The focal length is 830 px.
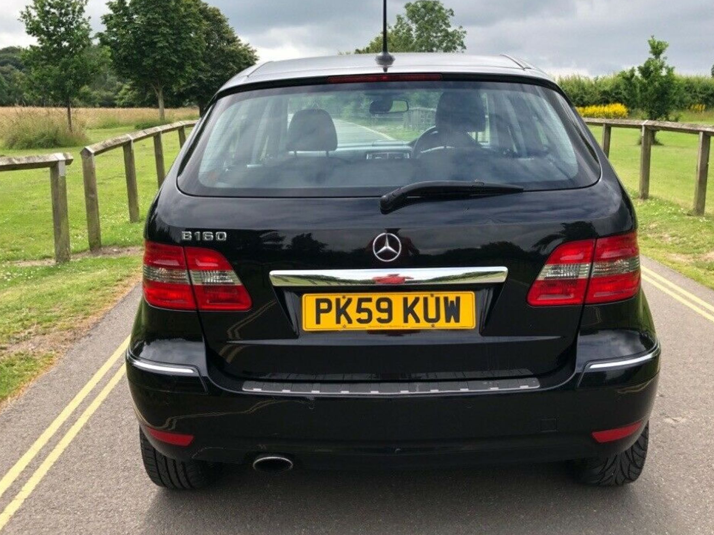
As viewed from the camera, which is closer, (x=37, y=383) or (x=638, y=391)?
(x=638, y=391)

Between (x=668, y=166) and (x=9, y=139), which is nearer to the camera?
(x=668, y=166)

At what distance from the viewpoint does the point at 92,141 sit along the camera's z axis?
32334mm

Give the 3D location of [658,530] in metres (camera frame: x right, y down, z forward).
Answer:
(1.13, 0.99, 3.10)

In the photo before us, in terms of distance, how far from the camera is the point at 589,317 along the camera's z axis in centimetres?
285

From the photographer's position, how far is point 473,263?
9.05 feet

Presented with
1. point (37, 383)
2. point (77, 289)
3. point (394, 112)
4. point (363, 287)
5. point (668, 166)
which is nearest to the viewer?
point (363, 287)

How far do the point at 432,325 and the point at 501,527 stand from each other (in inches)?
36.5

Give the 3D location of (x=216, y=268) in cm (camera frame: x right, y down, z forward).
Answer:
(-48, 0, 284)

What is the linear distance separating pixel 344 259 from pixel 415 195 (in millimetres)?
334

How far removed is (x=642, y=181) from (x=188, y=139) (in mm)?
11702

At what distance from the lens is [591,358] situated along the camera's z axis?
283 cm

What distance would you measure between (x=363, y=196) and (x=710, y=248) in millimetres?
7910

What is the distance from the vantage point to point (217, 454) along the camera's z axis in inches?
117

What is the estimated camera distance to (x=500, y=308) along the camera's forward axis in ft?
9.16

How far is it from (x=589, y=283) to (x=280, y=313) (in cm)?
106

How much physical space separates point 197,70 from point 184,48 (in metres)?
5.44

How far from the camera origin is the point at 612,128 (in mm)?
39423

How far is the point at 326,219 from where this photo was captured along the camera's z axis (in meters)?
2.79

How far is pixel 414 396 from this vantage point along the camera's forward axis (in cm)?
277

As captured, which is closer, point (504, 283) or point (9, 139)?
point (504, 283)

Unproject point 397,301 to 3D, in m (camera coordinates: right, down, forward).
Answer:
(0.13, 0.11, 2.78)

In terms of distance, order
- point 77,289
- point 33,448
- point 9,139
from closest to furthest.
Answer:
1. point 33,448
2. point 77,289
3. point 9,139
